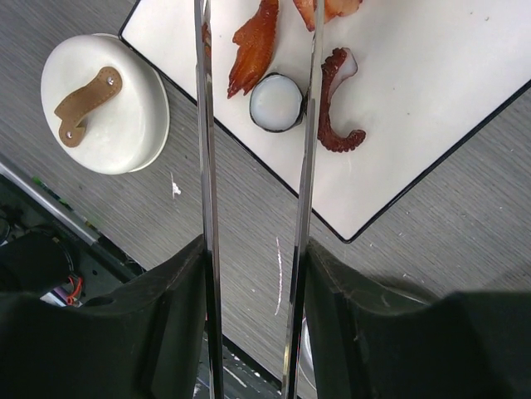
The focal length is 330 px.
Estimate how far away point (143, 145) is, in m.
0.25
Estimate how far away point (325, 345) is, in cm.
9.0
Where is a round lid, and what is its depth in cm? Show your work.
Location: (111, 125)
Endpoints: (91, 35), (119, 172)
Size in the image = sqrt((119 - 91)^2 + (172 - 35)^2) = 140 px
True size ≈ 10.2 cm
Depth = focal length * true size / size in the image = 330 * 10.2 / 140 = 24.0 cm
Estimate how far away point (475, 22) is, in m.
0.17
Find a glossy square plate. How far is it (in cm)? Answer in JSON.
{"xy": [443, 64], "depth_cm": 18.2}
